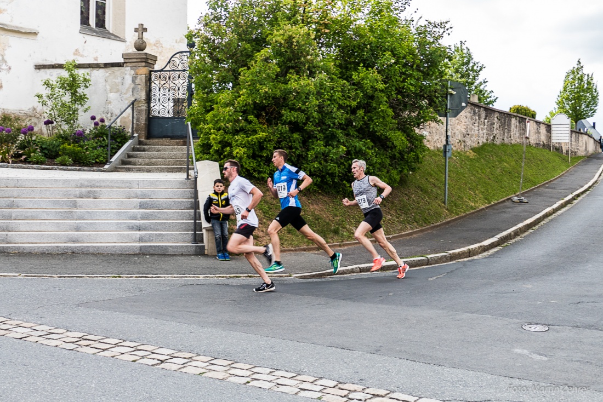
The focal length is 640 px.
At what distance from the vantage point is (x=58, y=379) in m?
4.83

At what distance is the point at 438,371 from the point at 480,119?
25278 millimetres

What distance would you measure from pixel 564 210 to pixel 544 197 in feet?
8.37

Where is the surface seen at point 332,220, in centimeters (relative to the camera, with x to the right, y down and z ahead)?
(69, 45, 1427)

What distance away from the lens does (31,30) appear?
20922 millimetres

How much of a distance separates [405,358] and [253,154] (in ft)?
30.2

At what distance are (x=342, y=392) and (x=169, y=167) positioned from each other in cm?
1248

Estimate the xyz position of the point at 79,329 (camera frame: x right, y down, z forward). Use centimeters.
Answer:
(-218, 127, 627)

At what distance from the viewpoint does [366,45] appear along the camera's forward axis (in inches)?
611

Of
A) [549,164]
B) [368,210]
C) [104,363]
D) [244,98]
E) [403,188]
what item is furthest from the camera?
[549,164]

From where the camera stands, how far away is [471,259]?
12.7 meters

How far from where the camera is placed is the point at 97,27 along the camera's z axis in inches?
963

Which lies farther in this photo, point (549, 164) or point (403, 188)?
point (549, 164)

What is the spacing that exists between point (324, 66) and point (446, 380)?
34.0ft

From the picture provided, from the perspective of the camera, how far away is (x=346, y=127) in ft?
49.3

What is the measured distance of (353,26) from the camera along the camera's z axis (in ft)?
50.4

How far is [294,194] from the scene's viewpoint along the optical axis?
10.2 metres

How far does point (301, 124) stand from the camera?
14.3 metres

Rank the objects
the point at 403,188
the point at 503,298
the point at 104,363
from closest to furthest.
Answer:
1. the point at 104,363
2. the point at 503,298
3. the point at 403,188

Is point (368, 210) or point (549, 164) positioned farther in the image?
point (549, 164)

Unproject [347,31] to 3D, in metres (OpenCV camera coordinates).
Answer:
(1.11, -4.10, 15.43)

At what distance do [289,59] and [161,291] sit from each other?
7571 millimetres

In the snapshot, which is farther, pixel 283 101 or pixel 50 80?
pixel 50 80
